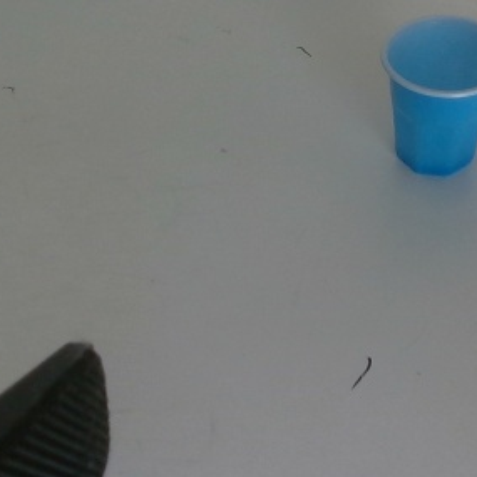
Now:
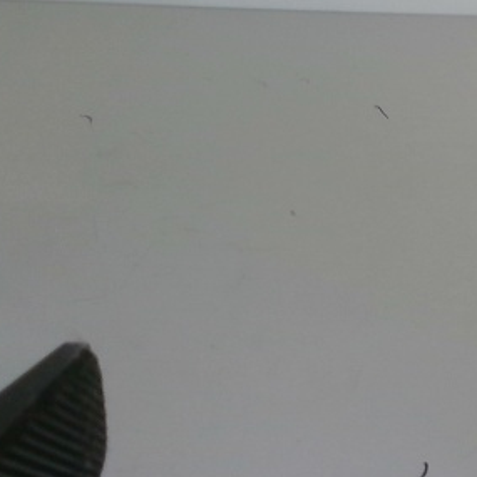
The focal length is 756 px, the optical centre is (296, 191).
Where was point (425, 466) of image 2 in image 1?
[369, 361]
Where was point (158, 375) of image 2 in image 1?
[100, 316]
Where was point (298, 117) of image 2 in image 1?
[223, 65]
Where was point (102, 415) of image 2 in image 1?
on the gripper
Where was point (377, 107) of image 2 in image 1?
[299, 48]
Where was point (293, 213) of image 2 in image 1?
[224, 153]
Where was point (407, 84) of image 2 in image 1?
[327, 24]
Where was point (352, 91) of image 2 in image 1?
[274, 36]
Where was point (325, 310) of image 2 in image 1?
[262, 237]
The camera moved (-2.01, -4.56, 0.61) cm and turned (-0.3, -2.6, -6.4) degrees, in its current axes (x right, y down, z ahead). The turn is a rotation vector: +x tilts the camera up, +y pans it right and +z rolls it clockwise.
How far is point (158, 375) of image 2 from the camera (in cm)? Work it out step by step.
In image 1: (100, 316)
Lens distortion: small
Corrected for the turn = (100, 316) rotated by (0.3, 2.6, 6.4) degrees = (124, 290)
Shift in y = 290 - 375 = -85 px
Pixels from centre = 290 - 191 = 99 px
Depth = (focal length * move down - pixels from centre * move ahead) / shift = (756 * (-4.56) - 99 * 0.61) / (-85) = (-3447.36 - 60.39) / (-85) = -3507.75 / (-85) = 41.3 cm
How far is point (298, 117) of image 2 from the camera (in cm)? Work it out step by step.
In image 1: (223, 65)
Lens distortion: small
Corrected for the turn = (223, 65) rotated by (0.3, 2.6, 6.4) degrees = (272, 56)
Shift in y = 56 - 117 = -61 px
Pixels from centre = 56 - 191 = -135 px
Depth = (focal length * move down - pixels from centre * move ahead) / shift = (756 * (-4.56) - (-135) * 0.61) / (-61) = (-3447.36 - (-82.35)) / (-61) = -3365.01 / (-61) = 55.2 cm
